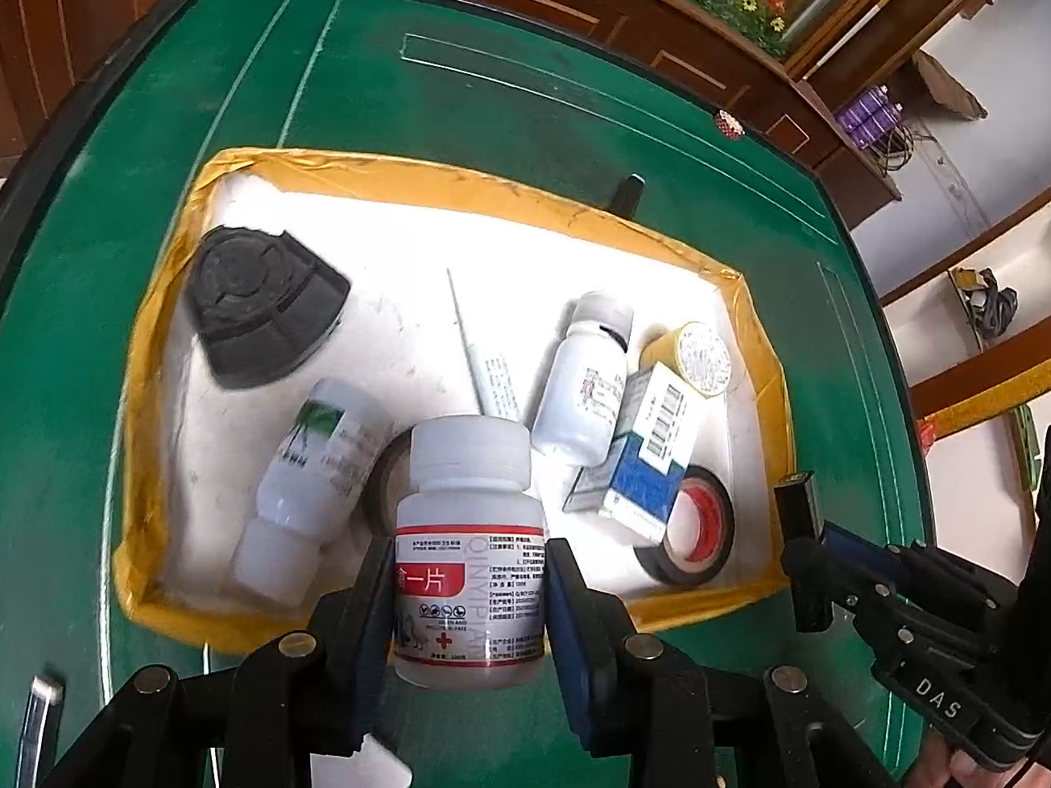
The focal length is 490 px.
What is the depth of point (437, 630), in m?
0.09
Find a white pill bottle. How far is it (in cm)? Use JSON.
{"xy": [472, 537], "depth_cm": 9.9}
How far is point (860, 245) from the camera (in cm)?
125.1
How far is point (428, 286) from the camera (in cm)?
22.4
